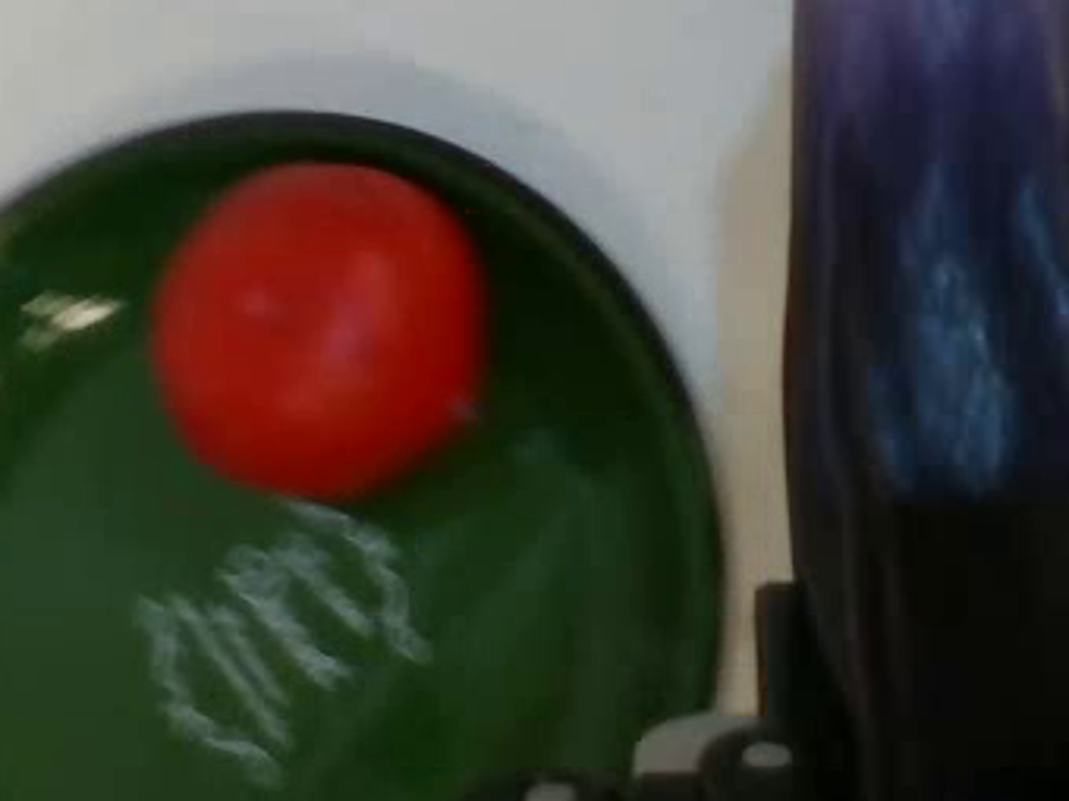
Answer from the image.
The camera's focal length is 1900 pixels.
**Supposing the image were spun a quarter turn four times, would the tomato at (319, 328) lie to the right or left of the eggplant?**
Left.

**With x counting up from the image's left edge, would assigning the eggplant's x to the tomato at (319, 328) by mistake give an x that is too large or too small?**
Too large.

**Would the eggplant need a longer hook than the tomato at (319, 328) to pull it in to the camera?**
No.

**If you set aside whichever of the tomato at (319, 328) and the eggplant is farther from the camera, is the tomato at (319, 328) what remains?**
No.

